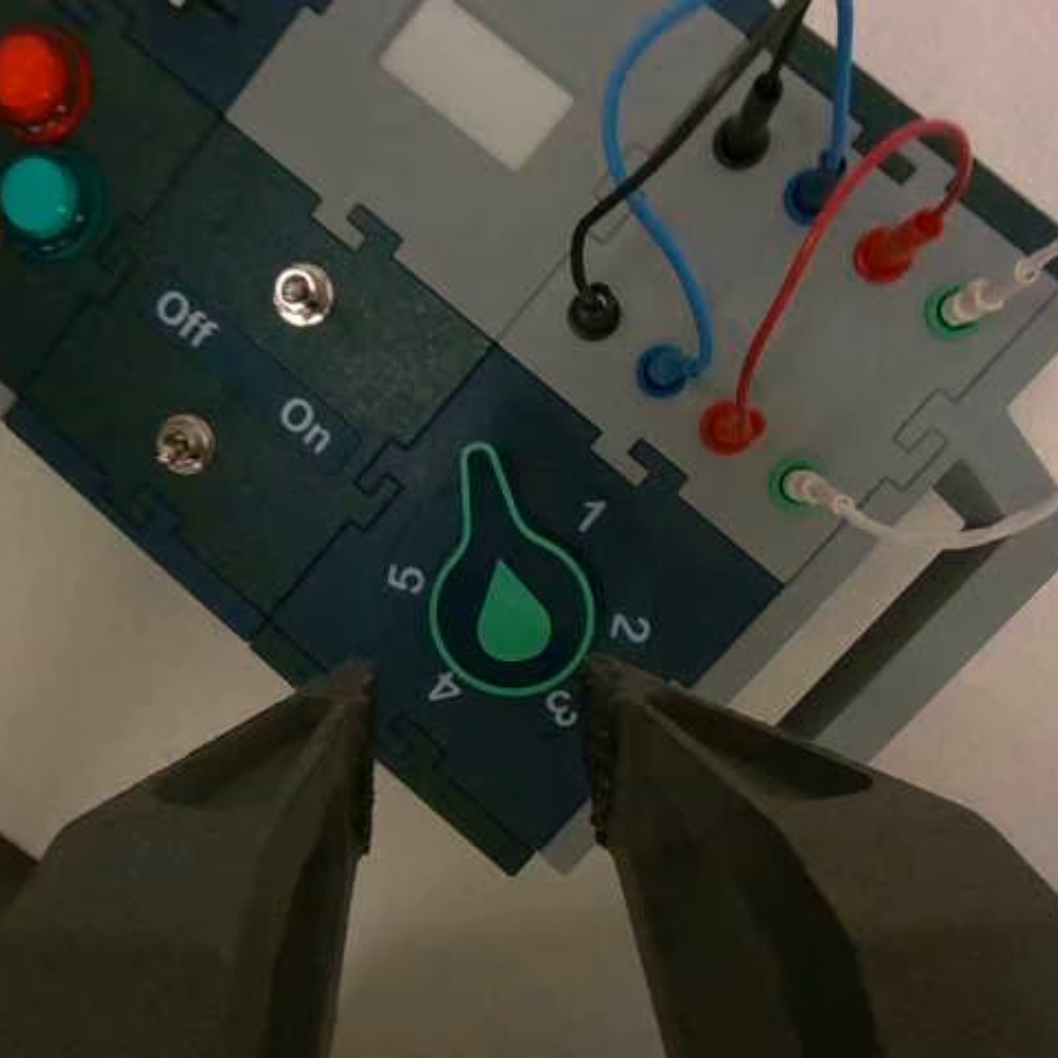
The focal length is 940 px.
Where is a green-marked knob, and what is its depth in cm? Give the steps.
Pixel: (514, 607)
Edges: (433, 624), (547, 540)
Apparent span = √((547 − 433)² + (624 − 540)²) = 142 px
Actual span ≈ 3.5 cm
Distance = focal length × actual span / apparent span = 940 × 3.5 / 142 = 23.2 cm
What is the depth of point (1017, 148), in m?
0.305
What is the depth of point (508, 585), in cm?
23.4
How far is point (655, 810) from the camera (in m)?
0.110
